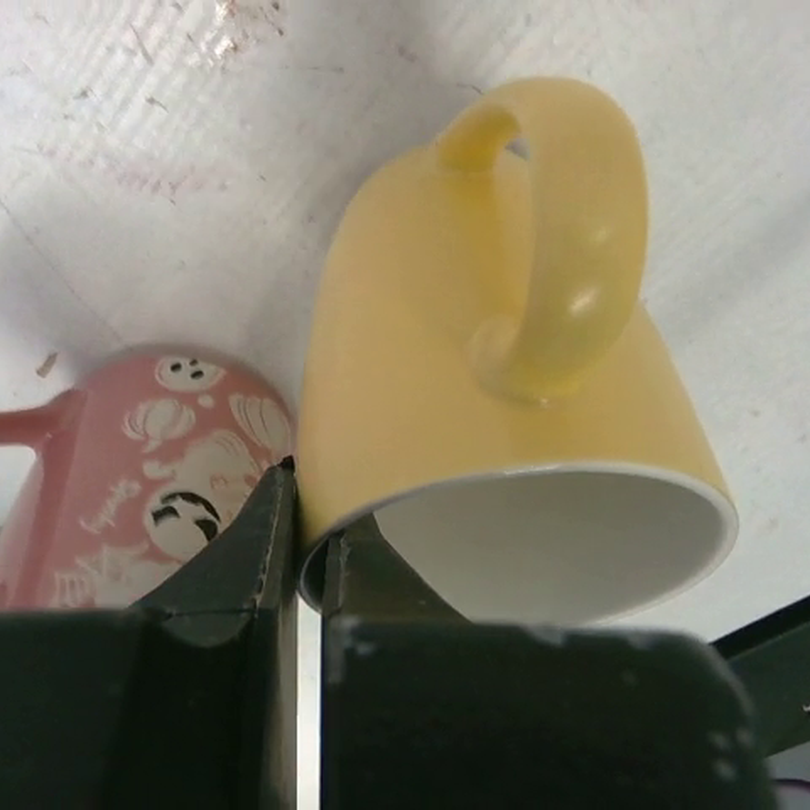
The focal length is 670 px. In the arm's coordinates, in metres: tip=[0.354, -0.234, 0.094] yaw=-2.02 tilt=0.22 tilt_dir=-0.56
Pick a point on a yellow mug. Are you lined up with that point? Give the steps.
Yellow mug: pixel (496, 405)
Spot straight below the gripper: (322, 314)
Gap right in the picture ≈ 0.028 m
Gap up in the picture ≈ 0.046 m, ignoring height (the point only appears below the landing spot because of the viewpoint)
Picture right, in the arm's axes = (cos(yaw), sin(yaw)) = (cos(-2.02), sin(-2.02)) = (-0.434, -0.901)
Picture up, in the arm's axes = (-sin(yaw), cos(yaw)) = (0.901, -0.434)
Move = gap right × picture right + gap up × picture up = 0.028 × (-0.434, -0.901) + 0.046 × (0.901, -0.434) = (0.029, -0.045) m
New position = tip + move = (0.354, -0.234) + (0.029, -0.045) = (0.383, -0.279) m
Length of the move = √(0.029² + (-0.045)²) = 0.054 m
Lined up (within 0.02 m)? 0.054 ≥ 0.02, so no
